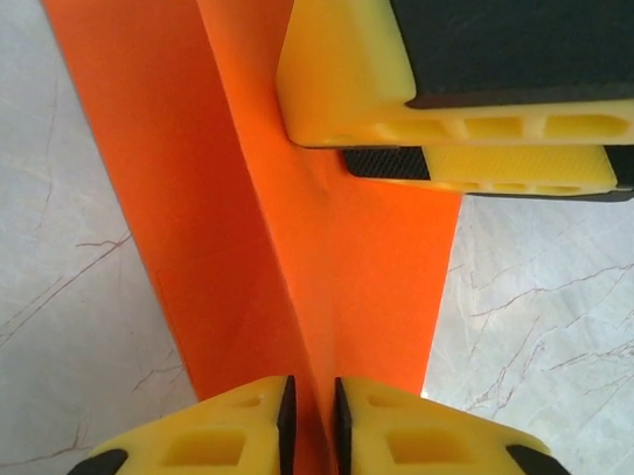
Guess how far the spot at pixel column 569, row 444 is from the lens. [cm]
Answer: The range from the camera to the spot at pixel column 569, row 444 is 14 cm.
What's farther from the viewpoint: the spot at pixel column 42, row 77 or the spot at pixel column 597, row 358?
Answer: Seen from the camera, of the spot at pixel column 42, row 77 and the spot at pixel column 597, row 358 the further one is the spot at pixel column 597, row 358.
Estimate, in the real 3D scene, the distance from the spot at pixel column 42, row 77 to the spot at pixel column 556, row 440. [cm]
Answer: A string stretched from the spot at pixel column 42, row 77 to the spot at pixel column 556, row 440 would measure 17 cm.
